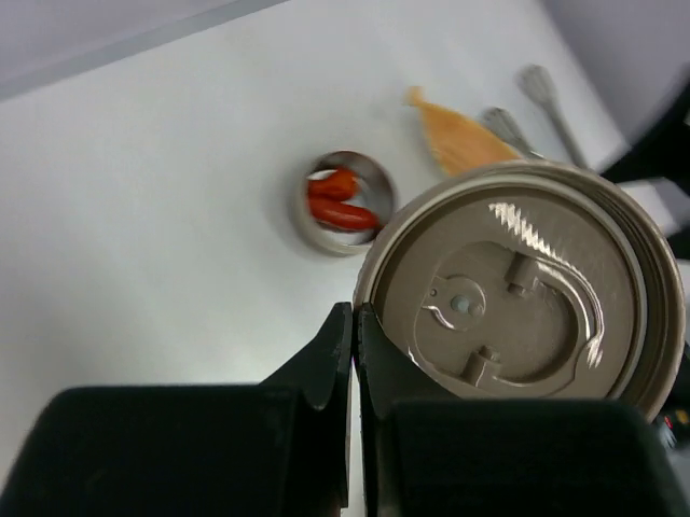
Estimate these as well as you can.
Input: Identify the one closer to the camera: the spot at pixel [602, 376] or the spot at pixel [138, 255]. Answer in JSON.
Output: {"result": "spot at pixel [602, 376]"}
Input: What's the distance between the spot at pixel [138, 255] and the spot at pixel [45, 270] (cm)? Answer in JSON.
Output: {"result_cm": 8.0}
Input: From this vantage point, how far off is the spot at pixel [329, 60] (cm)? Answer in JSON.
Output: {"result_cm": 55.9}
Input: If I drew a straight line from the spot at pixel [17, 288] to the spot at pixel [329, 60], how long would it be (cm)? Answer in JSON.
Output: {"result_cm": 43.9}
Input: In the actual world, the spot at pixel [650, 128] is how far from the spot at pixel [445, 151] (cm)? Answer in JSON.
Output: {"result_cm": 25.7}
